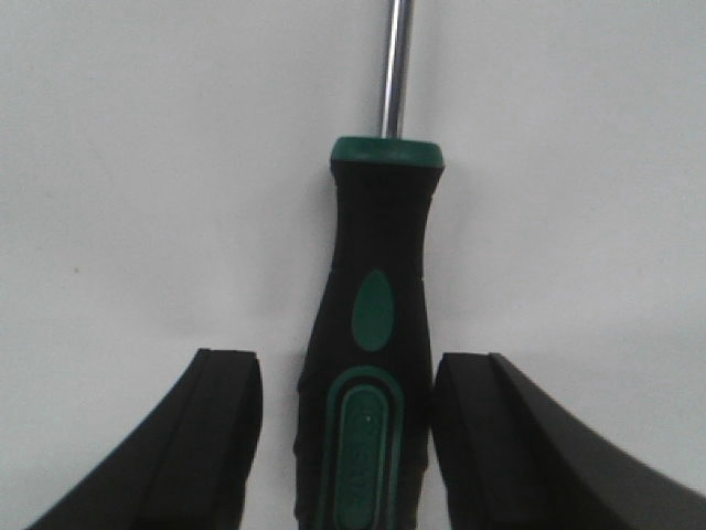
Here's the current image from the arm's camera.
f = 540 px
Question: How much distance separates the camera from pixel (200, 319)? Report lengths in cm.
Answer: I'd say 14.7 cm.

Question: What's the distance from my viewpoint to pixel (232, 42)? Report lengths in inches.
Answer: Close to 5.3 in.

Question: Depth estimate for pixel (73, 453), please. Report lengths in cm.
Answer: Estimated at 15.3 cm.

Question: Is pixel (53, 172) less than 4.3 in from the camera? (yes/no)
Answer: no

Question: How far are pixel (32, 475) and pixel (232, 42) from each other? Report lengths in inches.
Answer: Around 5.1 in.

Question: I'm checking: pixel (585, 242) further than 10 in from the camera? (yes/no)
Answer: no

